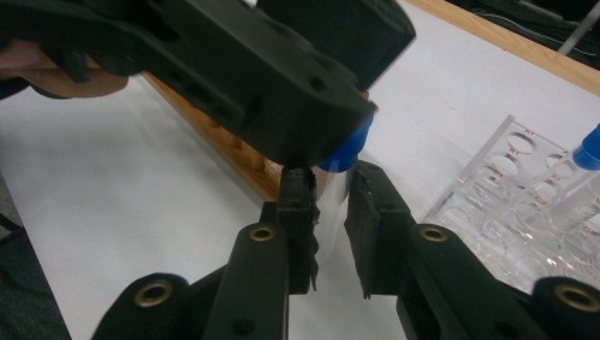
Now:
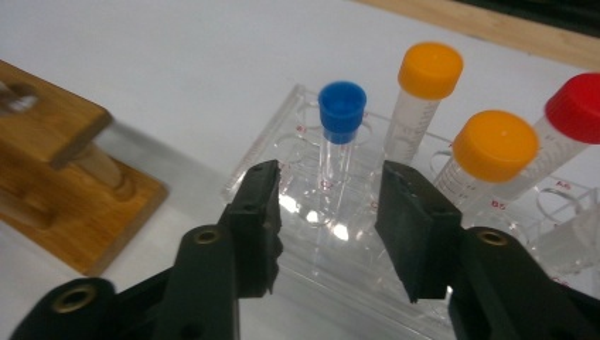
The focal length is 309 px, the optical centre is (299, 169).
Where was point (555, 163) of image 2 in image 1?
out of view
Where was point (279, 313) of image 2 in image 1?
hidden
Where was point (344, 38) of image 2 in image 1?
[503, 86]
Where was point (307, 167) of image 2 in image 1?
[521, 183]
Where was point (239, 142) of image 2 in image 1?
[406, 149]
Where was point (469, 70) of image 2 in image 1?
out of view
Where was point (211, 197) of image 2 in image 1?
hidden
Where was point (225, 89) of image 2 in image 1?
[394, 102]
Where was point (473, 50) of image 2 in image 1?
out of view
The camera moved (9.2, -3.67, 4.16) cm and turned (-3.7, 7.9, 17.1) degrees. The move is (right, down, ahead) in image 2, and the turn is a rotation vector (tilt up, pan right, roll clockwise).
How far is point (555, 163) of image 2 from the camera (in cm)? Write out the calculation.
Same point in image 1: out of view, so can't triangulate
Depth ≈ 10.9 cm
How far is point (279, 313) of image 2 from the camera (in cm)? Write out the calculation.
Same point in image 1: hidden, so can't triangulate
Depth ≈ 17.5 cm
